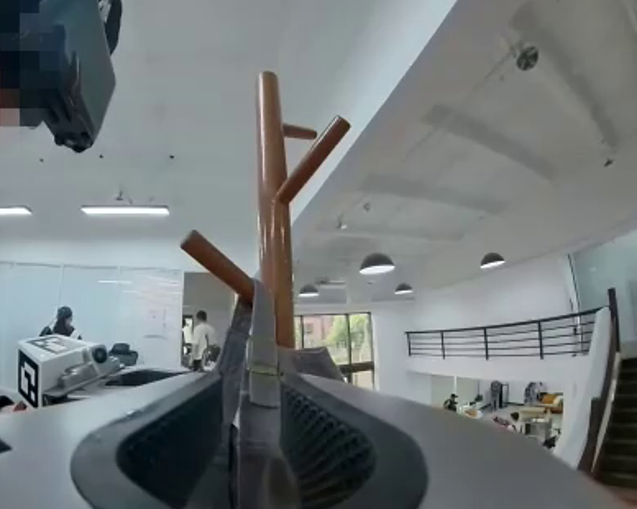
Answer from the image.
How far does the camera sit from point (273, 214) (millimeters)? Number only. 240
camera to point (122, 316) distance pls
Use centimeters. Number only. 299.9
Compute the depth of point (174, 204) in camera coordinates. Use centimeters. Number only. 381.8
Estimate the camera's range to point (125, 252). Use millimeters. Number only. 3268
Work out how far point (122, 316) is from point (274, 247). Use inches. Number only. 163.5
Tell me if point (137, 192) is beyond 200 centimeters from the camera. yes
